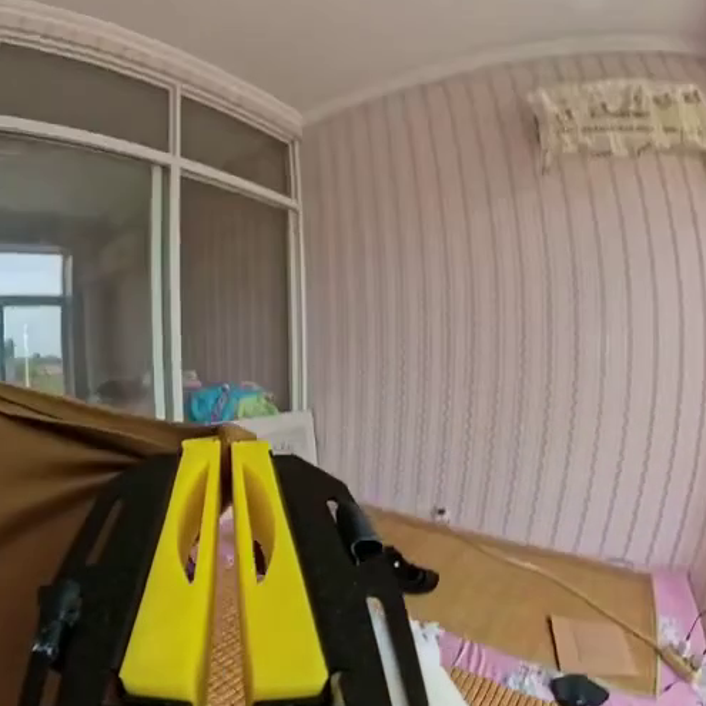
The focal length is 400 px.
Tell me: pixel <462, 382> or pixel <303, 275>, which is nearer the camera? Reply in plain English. pixel <462, 382>
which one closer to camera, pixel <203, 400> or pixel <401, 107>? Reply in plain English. It looks like pixel <203, 400> is nearer.
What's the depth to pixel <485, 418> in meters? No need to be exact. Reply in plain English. About 2.6 meters from the camera.
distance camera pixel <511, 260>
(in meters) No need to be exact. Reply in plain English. It's about 2.5 meters away.
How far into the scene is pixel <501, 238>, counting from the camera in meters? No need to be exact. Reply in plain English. It's roughly 2.6 meters from the lens.
